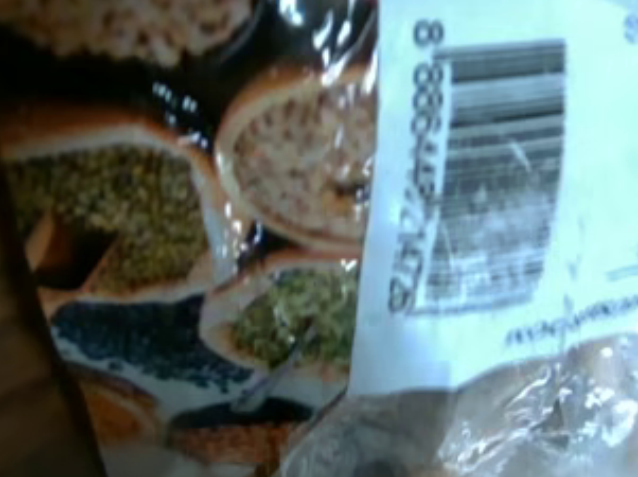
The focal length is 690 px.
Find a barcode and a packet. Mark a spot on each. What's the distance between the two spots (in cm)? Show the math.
Barcode: pixel (507, 77), depth ≈ 7.1 cm
Packet: pixel (179, 34), depth ≈ 5.9 cm
Gap in the image plane ≈ 3.1 cm
Depth gap = 7.1 - 5.9 = 1.2 cm
Straight-line distance = √(gap in the image plane² + depth gap²) = √(3.1² + 1.2²) = 3.3 cm
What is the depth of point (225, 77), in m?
0.06
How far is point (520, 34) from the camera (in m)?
0.07
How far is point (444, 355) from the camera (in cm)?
8.6
